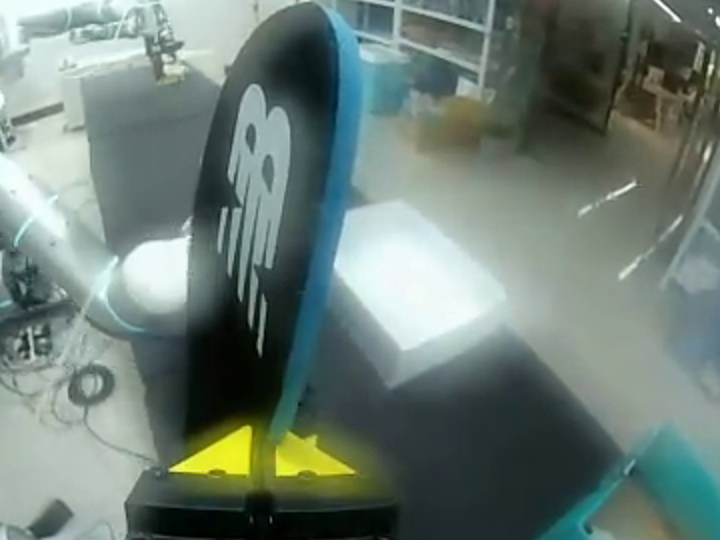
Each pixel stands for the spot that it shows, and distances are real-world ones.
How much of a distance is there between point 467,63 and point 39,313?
355.4 centimetres

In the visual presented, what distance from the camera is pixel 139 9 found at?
1078 millimetres

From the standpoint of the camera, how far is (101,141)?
1.350 metres

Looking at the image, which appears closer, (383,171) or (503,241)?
(503,241)

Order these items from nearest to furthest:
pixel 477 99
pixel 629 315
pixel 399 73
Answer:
pixel 629 315
pixel 477 99
pixel 399 73

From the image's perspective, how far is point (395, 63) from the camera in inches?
142.03

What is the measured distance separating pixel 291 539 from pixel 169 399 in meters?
0.653

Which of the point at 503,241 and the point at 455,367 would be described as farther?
the point at 503,241

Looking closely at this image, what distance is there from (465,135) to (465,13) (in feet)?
3.501

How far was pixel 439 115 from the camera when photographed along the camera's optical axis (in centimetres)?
311.9

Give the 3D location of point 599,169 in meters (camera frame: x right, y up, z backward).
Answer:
(2.466, 0.986, -3.700)

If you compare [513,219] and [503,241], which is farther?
[513,219]

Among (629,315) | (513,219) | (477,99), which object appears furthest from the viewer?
(477,99)

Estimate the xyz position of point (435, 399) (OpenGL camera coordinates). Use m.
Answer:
(0.136, -0.219, -0.703)

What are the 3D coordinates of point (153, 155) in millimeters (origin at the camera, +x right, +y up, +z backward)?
(-687, 398, -1271)

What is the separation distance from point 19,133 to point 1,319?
10.523 feet

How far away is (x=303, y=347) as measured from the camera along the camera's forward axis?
90 millimetres

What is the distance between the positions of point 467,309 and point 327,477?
26.98 inches

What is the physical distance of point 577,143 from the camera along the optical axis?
162.98 inches

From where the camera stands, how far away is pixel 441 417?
67.7 cm

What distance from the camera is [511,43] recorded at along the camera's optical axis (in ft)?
9.547

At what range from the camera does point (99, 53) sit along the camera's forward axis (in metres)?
3.261

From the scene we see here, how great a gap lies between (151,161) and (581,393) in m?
2.020
